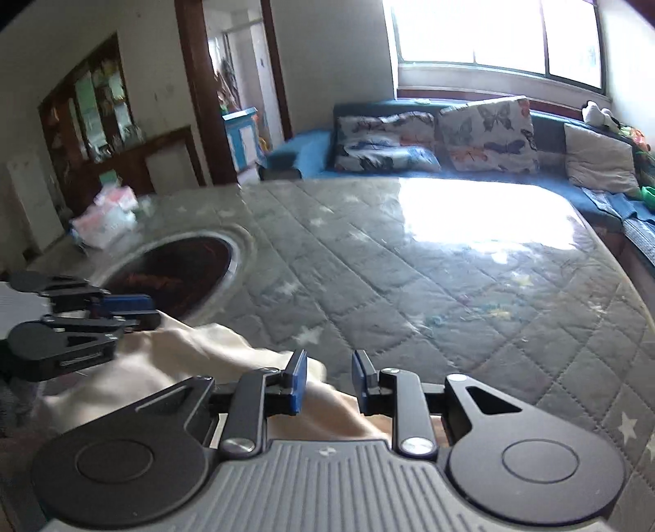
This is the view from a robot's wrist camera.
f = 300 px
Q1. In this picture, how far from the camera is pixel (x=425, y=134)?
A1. Looks like 1.273 m.

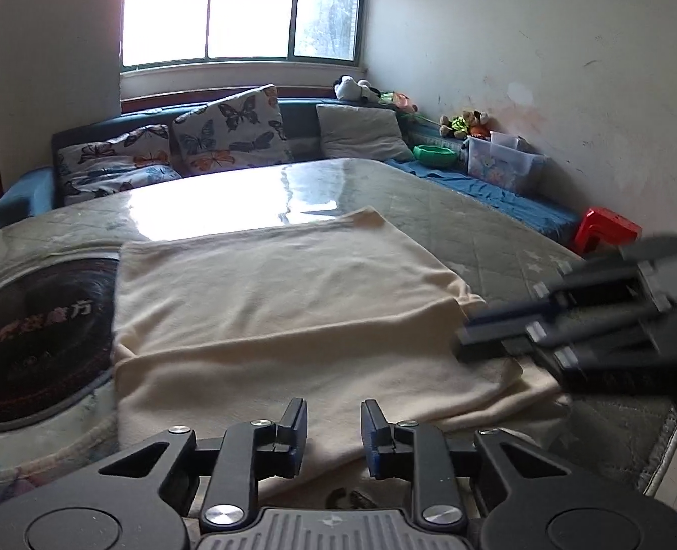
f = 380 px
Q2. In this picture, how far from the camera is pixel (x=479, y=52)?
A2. Looks like 2.020 m.

